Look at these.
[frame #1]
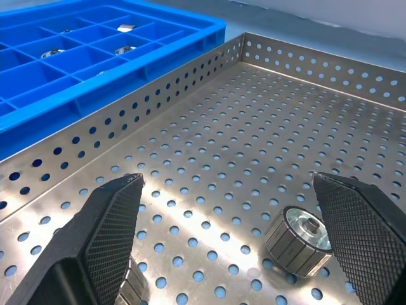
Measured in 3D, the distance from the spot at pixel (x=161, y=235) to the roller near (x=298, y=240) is 8.9 cm.
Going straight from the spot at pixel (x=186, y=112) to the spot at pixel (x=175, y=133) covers 3.8 cm.
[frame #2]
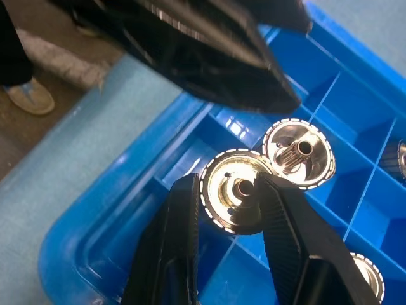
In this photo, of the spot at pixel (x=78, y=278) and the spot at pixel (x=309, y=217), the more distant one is the spot at pixel (x=78, y=278).
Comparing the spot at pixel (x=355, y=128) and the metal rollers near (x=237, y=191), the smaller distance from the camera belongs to the metal rollers near (x=237, y=191).
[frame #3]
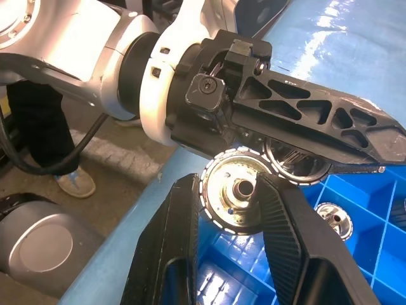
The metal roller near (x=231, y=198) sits 10.2 cm from the camera.
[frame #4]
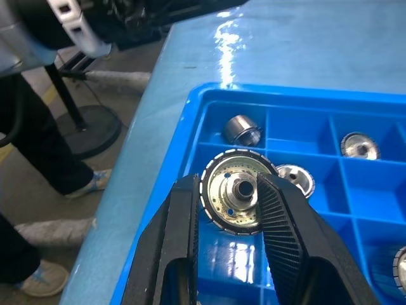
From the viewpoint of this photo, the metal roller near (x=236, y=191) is 11.9 cm away.
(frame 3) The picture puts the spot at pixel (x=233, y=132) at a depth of 11.3 cm.
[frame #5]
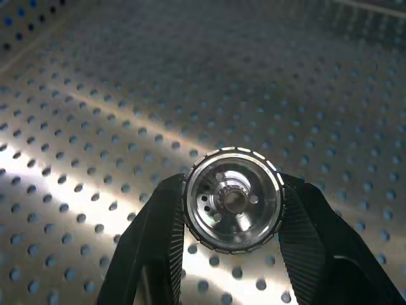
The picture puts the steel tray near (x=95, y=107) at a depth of 23.4 cm.
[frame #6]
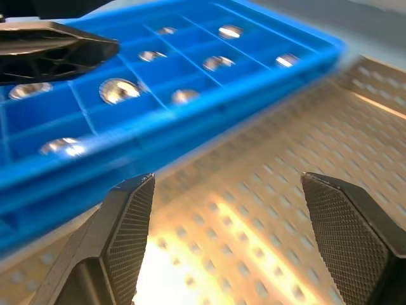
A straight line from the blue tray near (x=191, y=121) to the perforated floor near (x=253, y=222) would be 9.2 cm long.
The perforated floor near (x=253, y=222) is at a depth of 18.7 cm.
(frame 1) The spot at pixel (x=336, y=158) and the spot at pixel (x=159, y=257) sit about 18.5 cm from each other.
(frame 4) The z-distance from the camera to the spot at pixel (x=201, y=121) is 21.5 cm.
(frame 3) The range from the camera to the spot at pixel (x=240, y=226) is 9.9 cm.
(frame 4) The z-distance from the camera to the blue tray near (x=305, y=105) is 21.2 cm.
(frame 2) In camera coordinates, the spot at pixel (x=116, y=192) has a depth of 11.2 cm.
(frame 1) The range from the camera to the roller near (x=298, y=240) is 13.8 cm.
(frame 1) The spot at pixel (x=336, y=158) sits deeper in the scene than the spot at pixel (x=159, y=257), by 7.5 cm.
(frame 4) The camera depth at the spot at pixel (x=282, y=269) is 7.2 cm.
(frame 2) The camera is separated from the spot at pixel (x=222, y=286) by 16.7 cm.
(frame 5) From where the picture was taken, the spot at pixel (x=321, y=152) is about 21.1 cm away.
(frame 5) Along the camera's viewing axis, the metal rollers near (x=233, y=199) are 8.4 cm out.
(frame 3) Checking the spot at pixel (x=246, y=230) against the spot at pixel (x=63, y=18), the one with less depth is the spot at pixel (x=246, y=230).
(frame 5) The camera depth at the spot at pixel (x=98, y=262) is 17.4 cm.
